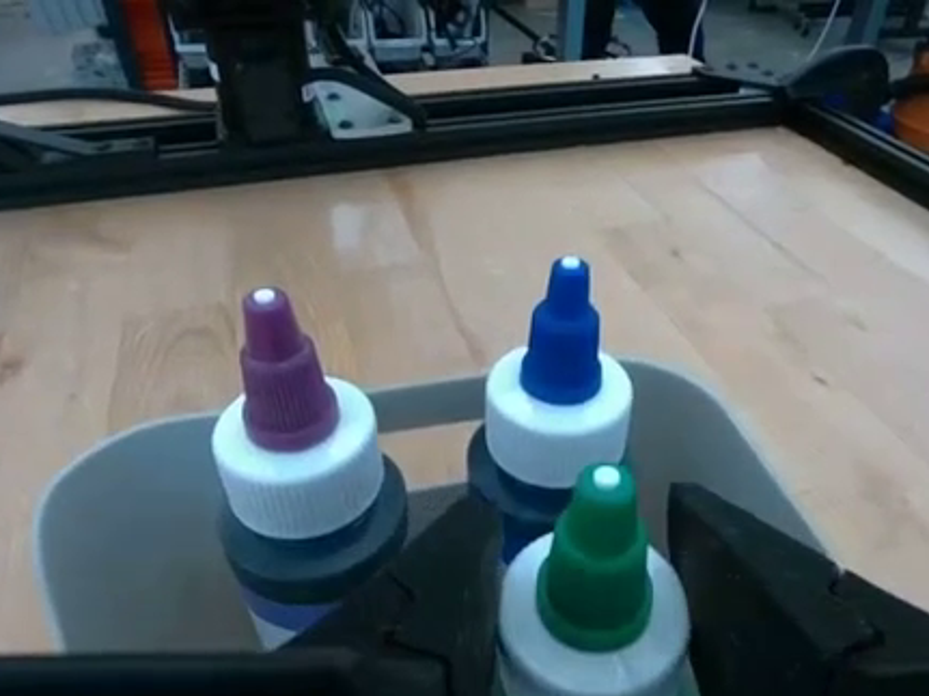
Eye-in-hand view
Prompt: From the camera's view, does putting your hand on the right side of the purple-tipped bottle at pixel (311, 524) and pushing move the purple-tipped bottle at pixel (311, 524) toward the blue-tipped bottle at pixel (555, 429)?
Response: no

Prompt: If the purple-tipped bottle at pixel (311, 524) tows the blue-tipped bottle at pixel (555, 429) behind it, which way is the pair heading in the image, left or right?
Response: left

